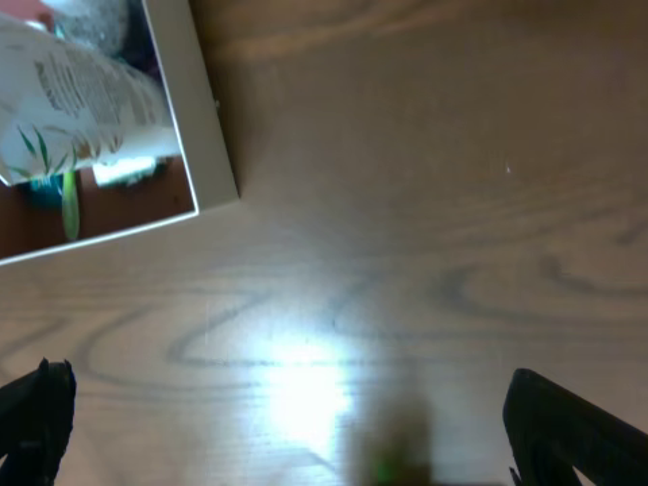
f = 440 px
Operator: Quick one: depth of pixel (384, 169)?
(1) 0.626 m (2) 0.182 m (3) 0.338 m
Robot: 3
Operator: Has pixel (305, 208) got more than 0.2 m of space between it and the camera?
(1) Yes (2) No
Robot: 1
Operator: Estimate the true distance between pixel (384, 169) and pixel (78, 339).
(1) 0.570 m (2) 0.312 m
Robot: 2
Operator: Depth reading at pixel (138, 165)?
(1) 0.172 m (2) 0.349 m
Robot: 2
